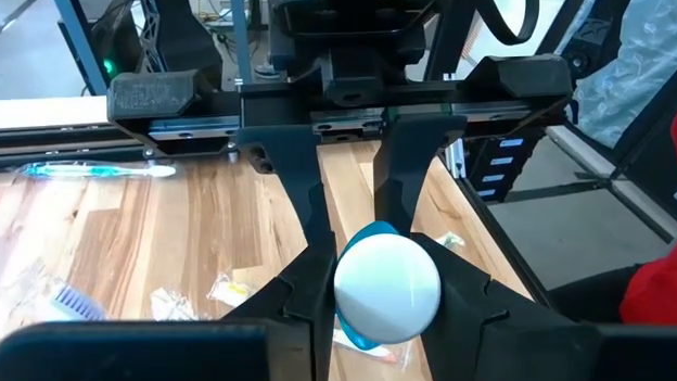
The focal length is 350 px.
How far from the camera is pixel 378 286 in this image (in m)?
0.070

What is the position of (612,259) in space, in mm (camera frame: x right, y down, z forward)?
(1195, 303, 1499)

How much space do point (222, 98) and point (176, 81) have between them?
22 millimetres

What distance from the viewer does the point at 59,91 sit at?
2.001 meters

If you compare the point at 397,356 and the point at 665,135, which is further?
the point at 665,135

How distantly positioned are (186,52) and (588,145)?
7.681 feet

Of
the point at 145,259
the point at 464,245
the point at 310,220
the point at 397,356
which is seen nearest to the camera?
the point at 310,220

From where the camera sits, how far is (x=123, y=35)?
5.904ft

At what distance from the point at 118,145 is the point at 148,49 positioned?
0.155 meters

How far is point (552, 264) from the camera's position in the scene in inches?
57.25

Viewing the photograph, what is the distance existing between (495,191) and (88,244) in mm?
685

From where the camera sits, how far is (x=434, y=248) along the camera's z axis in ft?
0.305

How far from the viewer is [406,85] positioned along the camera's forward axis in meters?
0.150

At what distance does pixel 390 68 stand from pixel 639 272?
800 mm

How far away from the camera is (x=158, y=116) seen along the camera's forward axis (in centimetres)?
13.0

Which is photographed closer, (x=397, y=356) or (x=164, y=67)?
(x=397, y=356)

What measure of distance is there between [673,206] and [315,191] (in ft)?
7.404

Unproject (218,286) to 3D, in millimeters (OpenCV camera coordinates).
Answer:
(-124, 99, 365)

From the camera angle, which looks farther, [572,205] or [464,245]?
[572,205]

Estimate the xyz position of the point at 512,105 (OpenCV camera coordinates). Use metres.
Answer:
(0.077, -0.037, 0.153)

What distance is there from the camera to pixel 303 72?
0.142 metres

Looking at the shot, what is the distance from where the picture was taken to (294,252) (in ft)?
1.319

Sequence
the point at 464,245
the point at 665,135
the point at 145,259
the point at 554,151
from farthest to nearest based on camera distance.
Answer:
the point at 554,151, the point at 665,135, the point at 464,245, the point at 145,259
